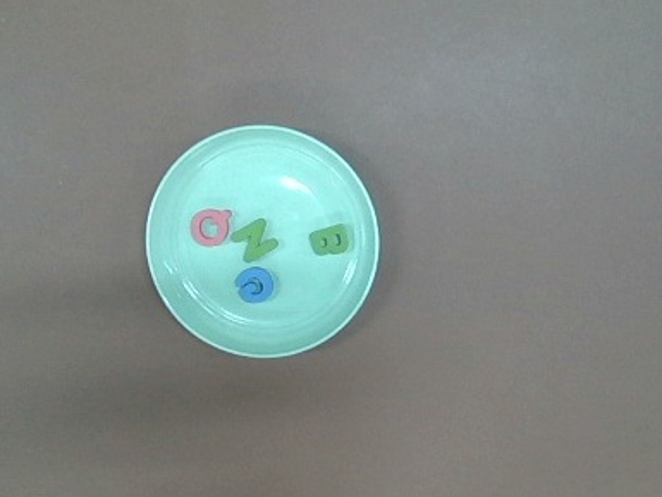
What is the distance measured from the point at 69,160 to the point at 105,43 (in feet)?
0.343

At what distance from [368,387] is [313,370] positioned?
0.174 feet

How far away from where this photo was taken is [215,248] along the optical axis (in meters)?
0.588

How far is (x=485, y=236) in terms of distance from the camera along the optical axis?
1.918 ft

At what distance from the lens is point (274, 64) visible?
575mm

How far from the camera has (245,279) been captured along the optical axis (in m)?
0.588

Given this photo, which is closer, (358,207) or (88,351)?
(358,207)

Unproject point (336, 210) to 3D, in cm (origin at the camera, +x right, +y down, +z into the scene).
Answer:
(0.5, -3.2, 58.2)

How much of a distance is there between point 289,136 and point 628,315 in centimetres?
33.8

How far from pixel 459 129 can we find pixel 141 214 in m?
0.287

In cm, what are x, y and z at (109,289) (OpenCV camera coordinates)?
(-20.0, 3.8, 60.2)

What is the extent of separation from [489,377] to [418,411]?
2.82 inches

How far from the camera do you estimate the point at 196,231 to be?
0.586 meters

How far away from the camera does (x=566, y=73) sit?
1.857 feet

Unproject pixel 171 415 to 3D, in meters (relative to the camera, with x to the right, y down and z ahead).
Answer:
(-0.149, 0.156, 0.613)

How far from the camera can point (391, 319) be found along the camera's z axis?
596mm

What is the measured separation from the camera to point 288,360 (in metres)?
0.603

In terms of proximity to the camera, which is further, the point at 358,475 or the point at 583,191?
the point at 358,475

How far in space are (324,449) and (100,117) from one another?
35.8 cm

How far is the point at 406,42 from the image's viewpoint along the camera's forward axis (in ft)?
1.865

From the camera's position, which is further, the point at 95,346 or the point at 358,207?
the point at 95,346
